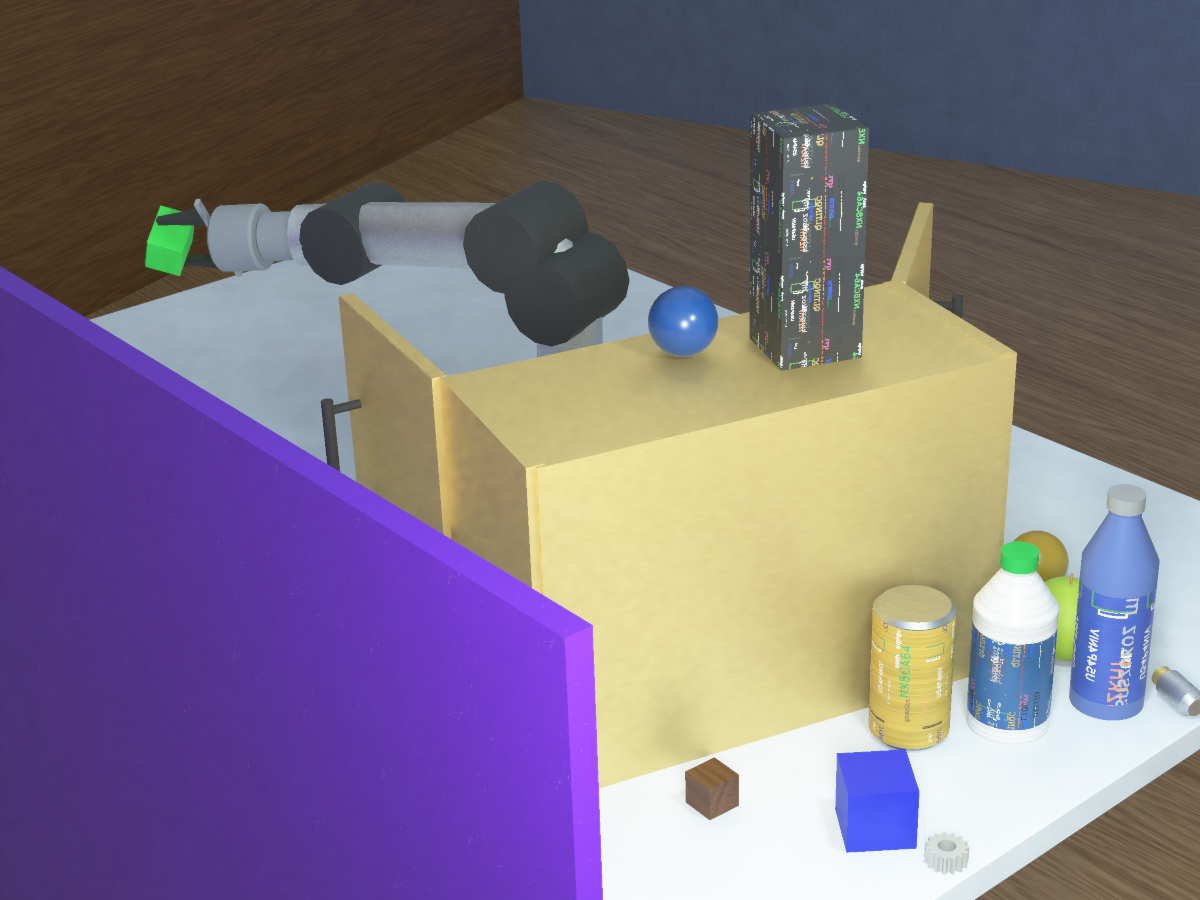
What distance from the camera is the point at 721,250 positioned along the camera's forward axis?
473.8 cm

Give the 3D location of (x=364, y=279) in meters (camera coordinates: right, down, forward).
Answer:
(-0.304, -0.220, 2.573)

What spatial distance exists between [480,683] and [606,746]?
1.353 ft

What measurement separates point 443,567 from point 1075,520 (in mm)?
960

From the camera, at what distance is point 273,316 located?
2.472 meters

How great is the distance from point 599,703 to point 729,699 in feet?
0.389

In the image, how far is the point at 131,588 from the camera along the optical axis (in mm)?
1565

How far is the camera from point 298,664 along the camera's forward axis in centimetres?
136.9

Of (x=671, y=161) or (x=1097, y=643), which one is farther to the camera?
(x=671, y=161)

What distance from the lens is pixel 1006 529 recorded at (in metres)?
1.939

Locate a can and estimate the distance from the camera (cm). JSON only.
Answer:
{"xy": [911, 667], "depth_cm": 157.9}

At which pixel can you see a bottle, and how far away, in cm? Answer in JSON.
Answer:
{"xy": [1115, 611], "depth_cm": 160.2}

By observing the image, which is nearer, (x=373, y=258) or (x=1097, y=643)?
(x=1097, y=643)

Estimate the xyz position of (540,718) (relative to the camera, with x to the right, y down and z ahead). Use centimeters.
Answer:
(-3.4, 15.3, 113.8)

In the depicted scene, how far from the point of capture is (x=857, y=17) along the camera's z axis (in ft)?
17.202

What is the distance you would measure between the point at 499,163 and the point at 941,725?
3.912 meters

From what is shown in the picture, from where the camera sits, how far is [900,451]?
1.577 metres

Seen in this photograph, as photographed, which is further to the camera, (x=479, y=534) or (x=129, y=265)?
(x=129, y=265)

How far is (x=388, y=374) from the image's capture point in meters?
1.673
